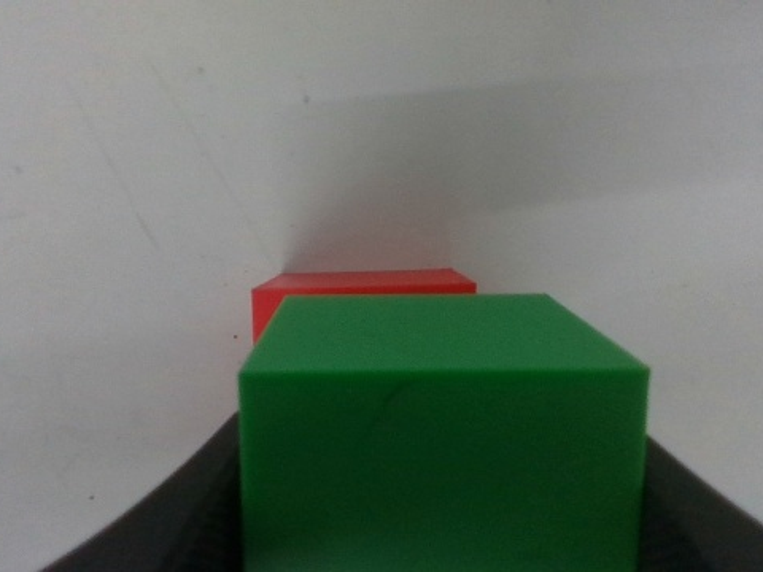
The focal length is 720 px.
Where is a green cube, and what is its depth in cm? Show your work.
Location: (442, 410)
Opposite edges: (240, 432), (644, 432)
Span in the image = 644 − 240 = 404 px
Actual span ≈ 5.5 cm
Distance = focal length × actual span / span in the image = 720 × 5.5 / 404 = 9.8 cm
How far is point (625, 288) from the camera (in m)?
0.213
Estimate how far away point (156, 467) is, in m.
0.212
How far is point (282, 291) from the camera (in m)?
0.170
